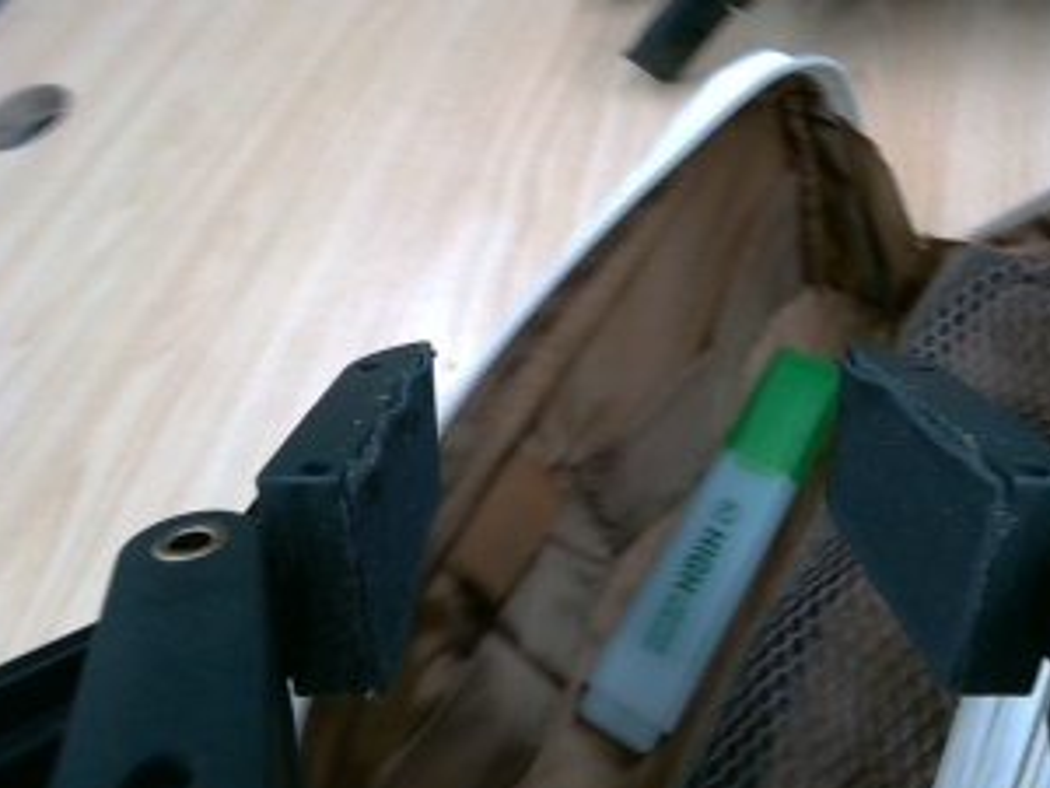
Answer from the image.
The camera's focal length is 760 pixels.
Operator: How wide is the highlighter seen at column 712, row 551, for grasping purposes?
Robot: About 0.9 inches.
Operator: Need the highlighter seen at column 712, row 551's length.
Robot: About 4.7 inches.
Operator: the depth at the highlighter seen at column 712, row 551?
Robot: About 7.8 inches.
